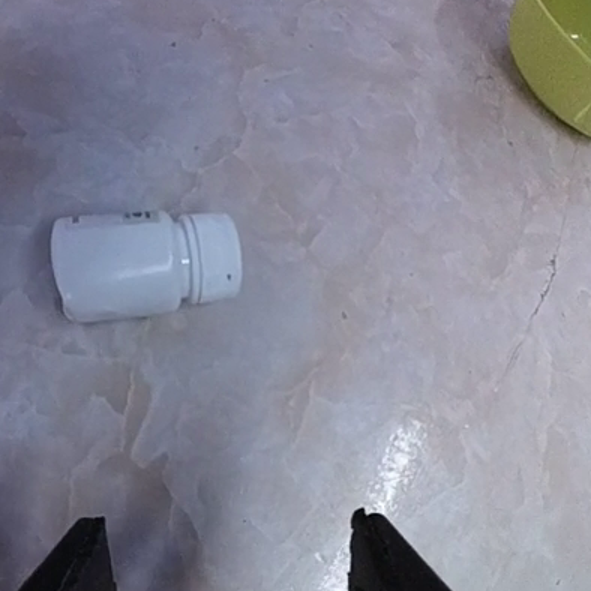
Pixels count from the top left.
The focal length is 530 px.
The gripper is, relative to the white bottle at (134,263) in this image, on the right.
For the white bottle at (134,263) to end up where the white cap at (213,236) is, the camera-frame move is 0.9 in to the right, 0.3 in up and 0.4 in forward.
